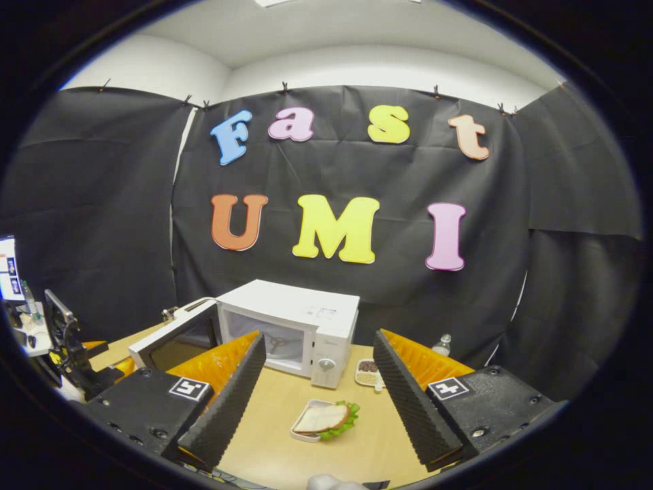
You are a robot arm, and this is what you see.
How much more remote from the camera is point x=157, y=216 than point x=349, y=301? 0.213 m
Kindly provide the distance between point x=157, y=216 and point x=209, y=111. 0.795 m
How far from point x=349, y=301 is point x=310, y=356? 0.256 m
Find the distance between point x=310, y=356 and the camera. 0.528 m
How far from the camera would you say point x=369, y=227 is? 0.892 m
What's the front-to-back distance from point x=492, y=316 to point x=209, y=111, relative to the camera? 0.215 m
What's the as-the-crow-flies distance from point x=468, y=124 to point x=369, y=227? 0.786 m
